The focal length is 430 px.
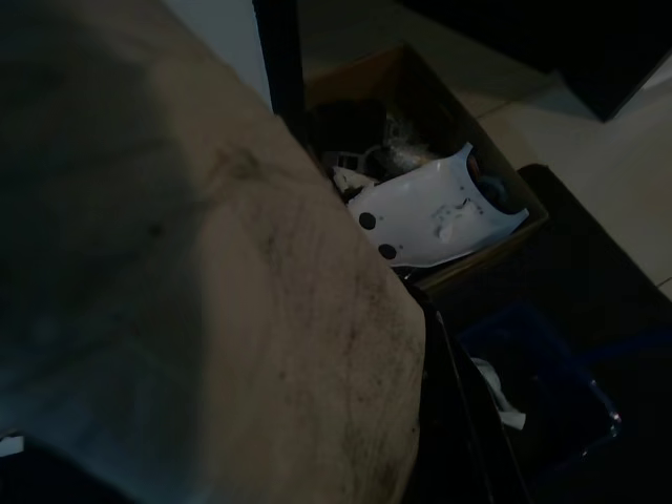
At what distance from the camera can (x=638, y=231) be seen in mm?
874

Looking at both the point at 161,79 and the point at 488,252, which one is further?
the point at 488,252

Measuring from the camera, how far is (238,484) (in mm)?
65

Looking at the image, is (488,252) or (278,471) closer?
(278,471)

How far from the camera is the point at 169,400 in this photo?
0.06m

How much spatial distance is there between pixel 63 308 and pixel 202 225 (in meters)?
0.02

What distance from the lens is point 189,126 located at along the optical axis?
0.06 meters

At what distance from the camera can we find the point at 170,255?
0.06 metres

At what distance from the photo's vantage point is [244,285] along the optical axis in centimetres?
7.0

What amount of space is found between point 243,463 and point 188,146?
0.05 m

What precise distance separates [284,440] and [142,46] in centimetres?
6.3

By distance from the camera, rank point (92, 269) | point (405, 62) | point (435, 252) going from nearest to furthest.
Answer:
point (92, 269) → point (435, 252) → point (405, 62)

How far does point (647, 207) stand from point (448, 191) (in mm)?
481

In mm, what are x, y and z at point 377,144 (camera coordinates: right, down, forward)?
(85, -215, 872)

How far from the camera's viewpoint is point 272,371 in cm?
7.2

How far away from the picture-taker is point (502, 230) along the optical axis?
0.72 meters

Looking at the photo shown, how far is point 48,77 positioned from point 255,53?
10.98 inches

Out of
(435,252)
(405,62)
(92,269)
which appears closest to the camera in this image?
(92,269)

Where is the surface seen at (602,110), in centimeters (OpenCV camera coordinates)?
(60.7, -31.6, 96.6)

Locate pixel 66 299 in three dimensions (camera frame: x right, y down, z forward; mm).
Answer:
(-35, 7, 56)

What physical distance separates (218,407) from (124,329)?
1.9 cm

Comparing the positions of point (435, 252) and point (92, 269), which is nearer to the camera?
point (92, 269)

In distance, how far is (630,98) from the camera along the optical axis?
2.977ft
